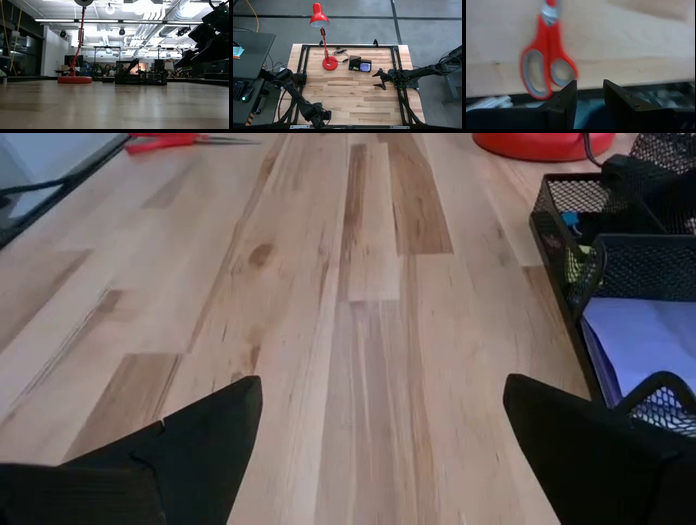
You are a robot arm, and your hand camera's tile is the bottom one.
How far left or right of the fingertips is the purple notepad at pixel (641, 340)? 0.139 meters right.
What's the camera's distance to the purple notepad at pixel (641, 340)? 0.182 meters.
